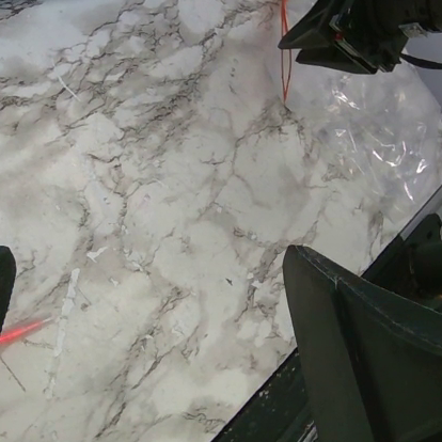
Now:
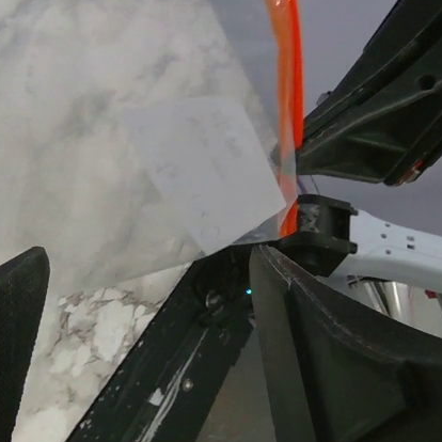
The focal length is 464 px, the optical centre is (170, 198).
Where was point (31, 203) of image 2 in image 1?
[229, 184]
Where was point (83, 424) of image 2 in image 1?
[262, 393]
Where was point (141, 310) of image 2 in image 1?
hidden
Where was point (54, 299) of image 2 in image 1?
[244, 272]
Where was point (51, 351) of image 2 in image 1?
[238, 318]
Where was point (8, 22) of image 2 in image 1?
[217, 31]
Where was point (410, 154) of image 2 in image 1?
moved
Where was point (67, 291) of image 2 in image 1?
[254, 268]
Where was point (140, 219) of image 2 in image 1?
[320, 215]
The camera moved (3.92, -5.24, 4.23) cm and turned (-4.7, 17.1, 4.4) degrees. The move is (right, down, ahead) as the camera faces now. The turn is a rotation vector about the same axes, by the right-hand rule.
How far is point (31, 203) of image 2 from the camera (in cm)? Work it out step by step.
Same point in image 1: (229, 184)
Lens distortion: small
Corrected for the turn = (229, 184) rotated by (4.7, -17.1, -4.4) degrees = (87, 146)
Parallax in y = 146 - 203 = -57 px
Pixels from centre = 146 - 198 = -52 px
Depth = (focal length · move down - pixels from centre · move ahead) / parallax = (464 · (-5.24) - (-52) · 4.23) / (-57) = (-2431.36 - (-219.96)) / (-57) = -2211.4 / (-57) = 38.8 cm
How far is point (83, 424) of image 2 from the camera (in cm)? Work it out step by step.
Same point in image 1: (262, 393)
Lens distortion: small
Corrected for the turn = (262, 393) rotated by (4.7, -17.1, -4.4) degrees = (134, 344)
Parallax in y = 344 - 424 = -80 px
Pixels from centre = 344 - 198 = 146 px
Depth = (focal length · move down - pixels from centre · move ahead) / parallax = (464 · (-5.24) - 146 · 4.23) / (-80) = (-2431.36 - 617.58) / (-80) = -3048.94 / (-80) = 38.1 cm
